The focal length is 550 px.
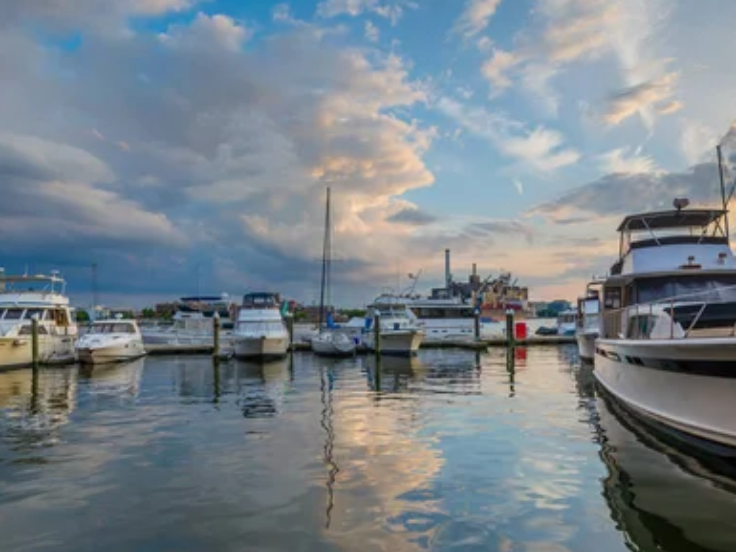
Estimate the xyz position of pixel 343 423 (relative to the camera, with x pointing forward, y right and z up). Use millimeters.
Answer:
(12503, -531, -3384)

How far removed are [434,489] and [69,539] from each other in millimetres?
4217

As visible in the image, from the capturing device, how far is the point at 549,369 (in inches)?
998

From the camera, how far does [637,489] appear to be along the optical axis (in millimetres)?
7021

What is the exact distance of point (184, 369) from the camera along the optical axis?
2774cm

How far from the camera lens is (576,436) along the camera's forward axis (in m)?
10.4

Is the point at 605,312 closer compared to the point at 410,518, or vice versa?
the point at 410,518

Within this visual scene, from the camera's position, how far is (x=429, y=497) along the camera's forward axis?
6.93 m

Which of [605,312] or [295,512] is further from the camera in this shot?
[605,312]

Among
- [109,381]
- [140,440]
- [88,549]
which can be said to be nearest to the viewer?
[88,549]

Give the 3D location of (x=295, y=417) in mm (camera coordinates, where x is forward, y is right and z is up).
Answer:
(13326, -1710, -3444)

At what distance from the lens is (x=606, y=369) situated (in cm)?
1403

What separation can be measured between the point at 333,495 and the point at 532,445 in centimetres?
423

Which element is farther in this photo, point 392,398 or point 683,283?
point 392,398

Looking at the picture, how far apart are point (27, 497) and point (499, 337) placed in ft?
139

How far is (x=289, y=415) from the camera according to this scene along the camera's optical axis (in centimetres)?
1361

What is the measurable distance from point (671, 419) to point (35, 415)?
1455 centimetres

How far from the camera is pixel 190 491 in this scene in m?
7.42

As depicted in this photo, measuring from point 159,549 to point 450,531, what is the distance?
2.95m

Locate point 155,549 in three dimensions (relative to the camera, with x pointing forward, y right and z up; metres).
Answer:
(5.53, -2.09, -2.73)

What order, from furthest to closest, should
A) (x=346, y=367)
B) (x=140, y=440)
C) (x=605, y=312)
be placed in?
1. (x=346, y=367)
2. (x=605, y=312)
3. (x=140, y=440)

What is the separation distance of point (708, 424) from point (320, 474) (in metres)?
5.97

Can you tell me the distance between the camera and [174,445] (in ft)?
33.9
